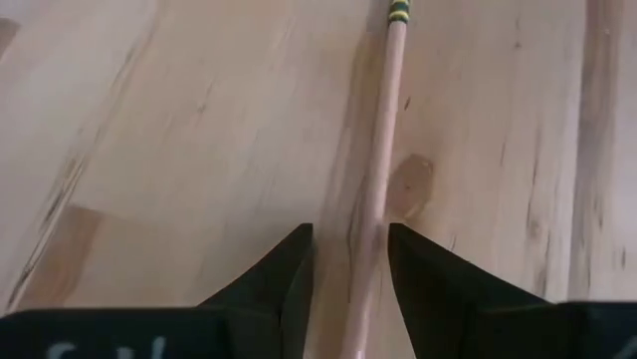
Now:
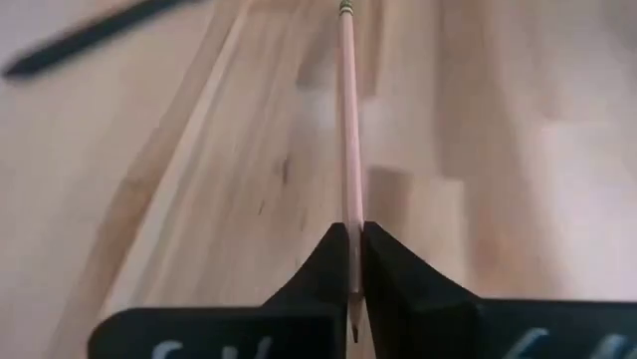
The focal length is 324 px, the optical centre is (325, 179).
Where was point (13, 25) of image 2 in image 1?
out of view
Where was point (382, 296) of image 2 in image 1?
on the gripper
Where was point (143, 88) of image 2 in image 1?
out of view
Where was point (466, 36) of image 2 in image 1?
out of view
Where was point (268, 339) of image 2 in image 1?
on the gripper
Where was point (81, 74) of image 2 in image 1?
out of view
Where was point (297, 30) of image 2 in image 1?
out of view
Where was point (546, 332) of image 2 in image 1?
on the gripper
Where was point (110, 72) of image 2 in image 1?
out of view
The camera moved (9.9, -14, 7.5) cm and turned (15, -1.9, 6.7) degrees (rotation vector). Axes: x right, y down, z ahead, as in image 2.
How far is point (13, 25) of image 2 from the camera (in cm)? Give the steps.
Match in image 1: out of view, so can't triangulate
Depth by eye ≈ 15.6 cm
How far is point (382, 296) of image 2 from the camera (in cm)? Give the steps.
Match in image 1: it moves with the camera, so can't triangulate
Depth by eye ≈ 7.1 cm
